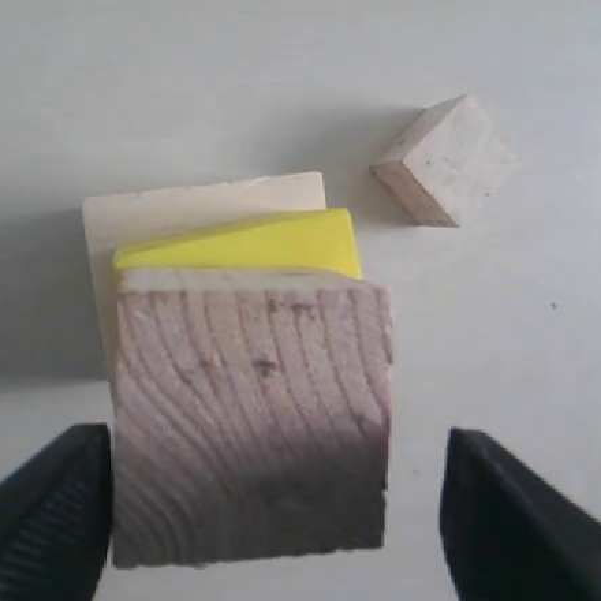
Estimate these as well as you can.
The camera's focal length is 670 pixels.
Input: Give me the side offset to the small cube @ (450, 160), measured from the fingertips. [meters]
Output: 0.069 metres to the right.
Input: Tell me how far into the scene the small cube @ (450, 160) sits, measured from the camera. [meters]
Output: 0.276 metres.
